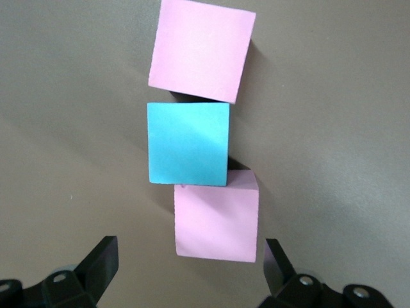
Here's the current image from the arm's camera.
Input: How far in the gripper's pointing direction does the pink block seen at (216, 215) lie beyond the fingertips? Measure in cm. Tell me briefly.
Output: About 2.6 cm, forward only.
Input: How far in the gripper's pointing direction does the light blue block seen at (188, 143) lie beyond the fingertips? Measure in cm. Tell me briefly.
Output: About 2.3 cm, forward only.
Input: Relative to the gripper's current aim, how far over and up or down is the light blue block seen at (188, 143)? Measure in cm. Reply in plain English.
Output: 0.3 cm left and 7.0 cm up to line up with the light blue block seen at (188, 143).
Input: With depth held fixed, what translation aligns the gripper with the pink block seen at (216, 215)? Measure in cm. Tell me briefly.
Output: Just 1.8 cm right and 1.5 cm up.
